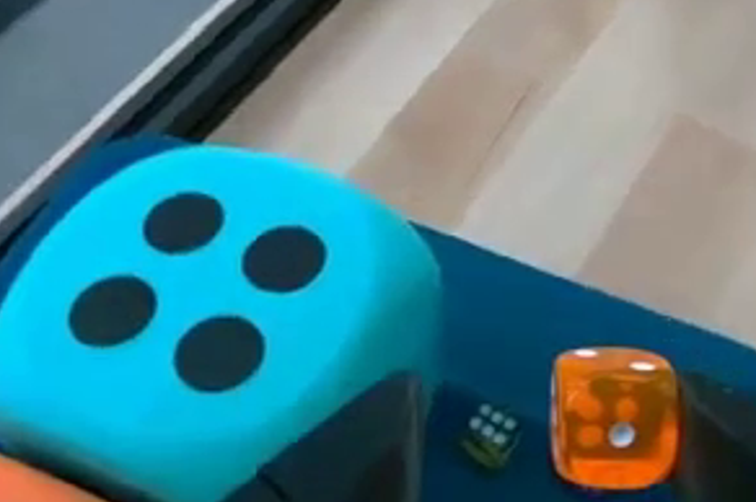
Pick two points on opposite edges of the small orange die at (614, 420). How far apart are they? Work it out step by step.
True size ≈ 1.7 cm
Opposite edges: (614, 348), (614, 490)
Apparent size = 490 − 348 = 142 px
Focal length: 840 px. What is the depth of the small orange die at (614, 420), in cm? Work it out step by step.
Depth = focal length × true size ÷ apparent size = 840 × 1.7 ÷ 142 = 10.1 cm
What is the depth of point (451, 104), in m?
0.31
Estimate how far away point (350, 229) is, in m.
0.18
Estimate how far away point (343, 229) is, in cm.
18.2
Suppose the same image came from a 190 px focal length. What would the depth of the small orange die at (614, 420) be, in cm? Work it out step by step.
Depth = focal length × true size ÷ apparent size = 190 × 1.7 ÷ 142 = 2.3 cm
